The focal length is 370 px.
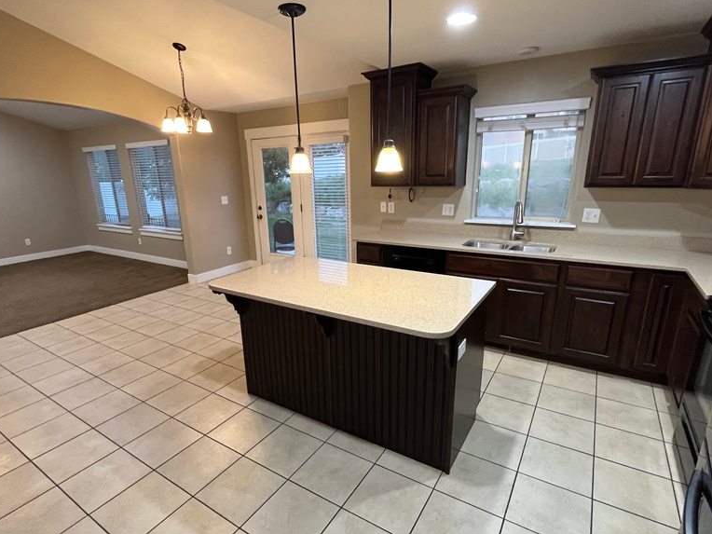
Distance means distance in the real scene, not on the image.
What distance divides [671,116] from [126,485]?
12.9ft

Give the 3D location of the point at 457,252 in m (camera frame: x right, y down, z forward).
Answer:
(0.82, -0.12, 3.10)

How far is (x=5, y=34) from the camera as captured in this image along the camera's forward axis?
3.16 m

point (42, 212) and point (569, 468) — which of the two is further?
point (42, 212)

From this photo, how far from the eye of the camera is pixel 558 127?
10.4 feet

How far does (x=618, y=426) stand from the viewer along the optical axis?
2.25 meters

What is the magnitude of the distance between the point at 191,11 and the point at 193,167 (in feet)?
7.69

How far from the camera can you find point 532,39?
2.74 m

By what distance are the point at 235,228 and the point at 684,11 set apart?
5.19m

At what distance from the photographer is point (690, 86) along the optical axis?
248 centimetres

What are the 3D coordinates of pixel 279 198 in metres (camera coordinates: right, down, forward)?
(-1.15, -1.00, 5.45)

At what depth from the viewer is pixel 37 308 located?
4280mm

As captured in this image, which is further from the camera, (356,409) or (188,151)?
(188,151)

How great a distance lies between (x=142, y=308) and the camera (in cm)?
435

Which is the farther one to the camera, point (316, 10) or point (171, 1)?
point (171, 1)

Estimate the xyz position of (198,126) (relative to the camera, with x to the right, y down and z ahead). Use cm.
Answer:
(-141, -124, 331)

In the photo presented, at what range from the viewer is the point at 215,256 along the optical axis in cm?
544

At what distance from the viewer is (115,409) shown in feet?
7.94

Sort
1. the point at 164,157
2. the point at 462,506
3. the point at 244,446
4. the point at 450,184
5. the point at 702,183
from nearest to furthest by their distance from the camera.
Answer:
the point at 462,506, the point at 244,446, the point at 702,183, the point at 450,184, the point at 164,157

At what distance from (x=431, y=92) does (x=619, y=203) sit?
1.75 m

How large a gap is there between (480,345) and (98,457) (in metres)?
2.27

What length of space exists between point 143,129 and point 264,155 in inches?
84.8

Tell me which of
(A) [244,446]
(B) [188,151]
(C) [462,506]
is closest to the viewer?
(C) [462,506]
